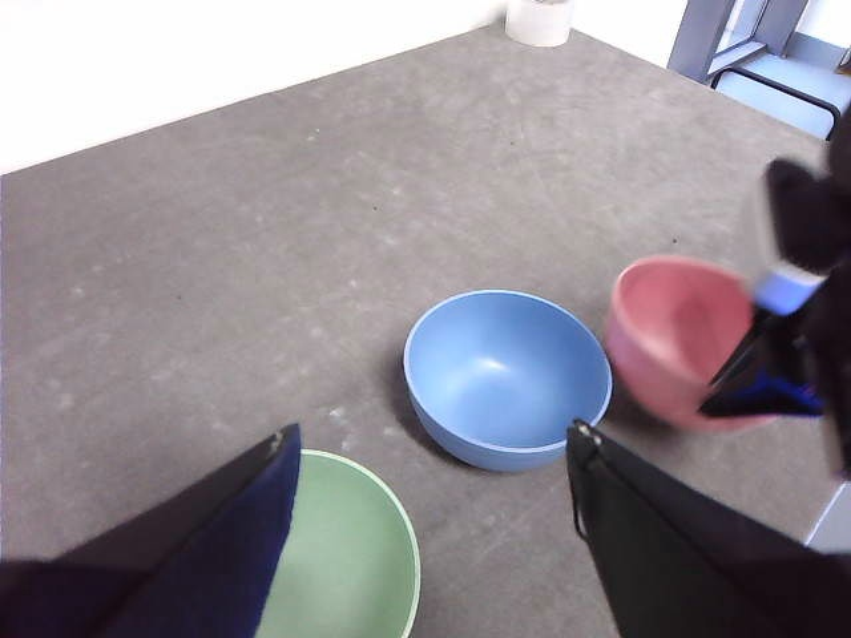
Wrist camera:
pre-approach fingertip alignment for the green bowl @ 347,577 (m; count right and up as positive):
[-0.055, -0.214]
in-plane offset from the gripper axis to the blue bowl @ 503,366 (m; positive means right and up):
[0.057, -0.143]
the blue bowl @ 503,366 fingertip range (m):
0.380
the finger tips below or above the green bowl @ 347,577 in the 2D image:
above
